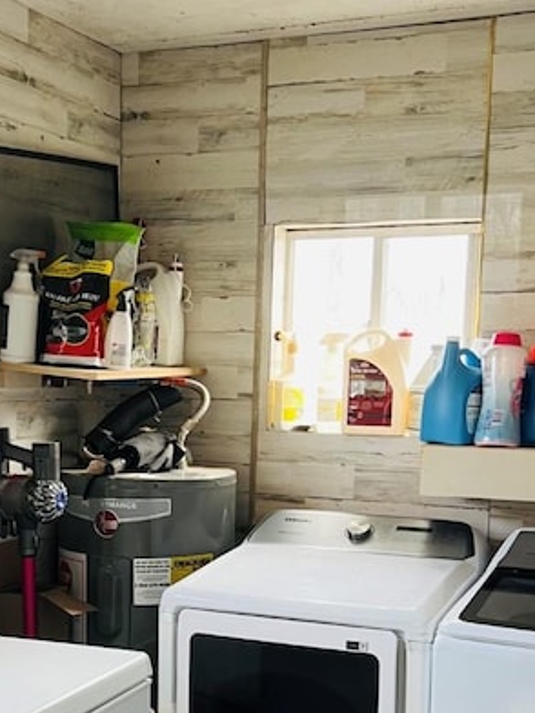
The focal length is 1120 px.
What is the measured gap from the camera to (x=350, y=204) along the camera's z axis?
326 centimetres

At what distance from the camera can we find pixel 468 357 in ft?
9.72

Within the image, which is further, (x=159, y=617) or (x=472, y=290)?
(x=472, y=290)

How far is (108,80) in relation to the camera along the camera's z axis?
3.43m

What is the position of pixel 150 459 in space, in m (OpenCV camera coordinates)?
(-0.33, 0.29, 3.13)

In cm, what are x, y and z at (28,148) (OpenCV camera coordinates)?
(-63, -54, 301)

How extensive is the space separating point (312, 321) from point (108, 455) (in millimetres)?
739

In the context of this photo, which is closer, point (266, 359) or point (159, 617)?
point (159, 617)

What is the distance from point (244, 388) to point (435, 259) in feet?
2.16

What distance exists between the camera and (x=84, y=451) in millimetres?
3290

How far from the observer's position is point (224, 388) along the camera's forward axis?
3.37 m

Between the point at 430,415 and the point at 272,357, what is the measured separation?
2.02ft

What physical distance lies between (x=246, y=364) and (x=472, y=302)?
0.67m

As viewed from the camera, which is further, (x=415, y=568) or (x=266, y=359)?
(x=266, y=359)

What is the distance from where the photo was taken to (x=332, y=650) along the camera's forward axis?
2383 mm

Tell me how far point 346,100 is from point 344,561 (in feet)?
4.24

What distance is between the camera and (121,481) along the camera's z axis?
296 cm

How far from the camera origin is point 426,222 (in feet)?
10.5

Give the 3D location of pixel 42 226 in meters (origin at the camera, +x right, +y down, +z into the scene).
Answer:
(-0.60, -0.34, 3.05)

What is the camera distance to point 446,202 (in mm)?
3167

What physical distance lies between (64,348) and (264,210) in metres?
0.80
